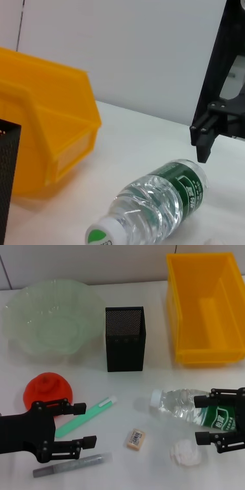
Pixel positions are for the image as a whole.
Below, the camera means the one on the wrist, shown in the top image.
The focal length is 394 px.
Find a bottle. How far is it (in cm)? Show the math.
Pixel: (154, 208)
Edges: (127, 184), (164, 239)
Span in the image = sqrt((164 - 127)**2 + (239 - 184)**2) = 66 px
True span ~ 5.9 cm
Distance from the camera = focal length * true span / span in the image = 394 * 5.9 / 66 = 35.2 cm
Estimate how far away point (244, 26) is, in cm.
147.8
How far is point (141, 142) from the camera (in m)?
0.64
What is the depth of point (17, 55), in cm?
50.3
